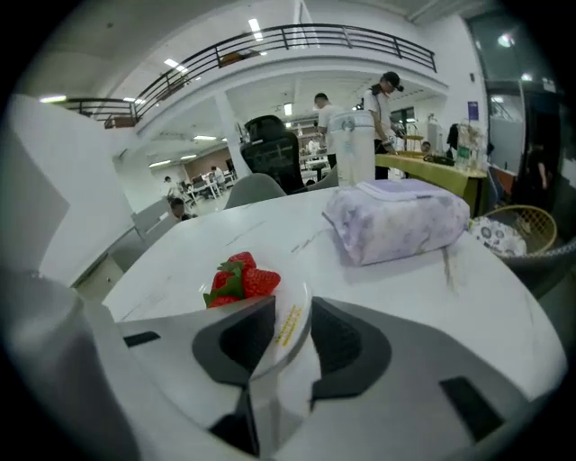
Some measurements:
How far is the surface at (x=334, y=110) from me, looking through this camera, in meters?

~1.399 meters

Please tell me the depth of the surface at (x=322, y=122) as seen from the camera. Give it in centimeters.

~149.2 centimeters

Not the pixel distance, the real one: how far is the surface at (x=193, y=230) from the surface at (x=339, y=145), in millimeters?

~427 millimeters

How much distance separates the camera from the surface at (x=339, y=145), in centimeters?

~24.2 centimeters

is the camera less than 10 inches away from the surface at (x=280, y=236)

yes

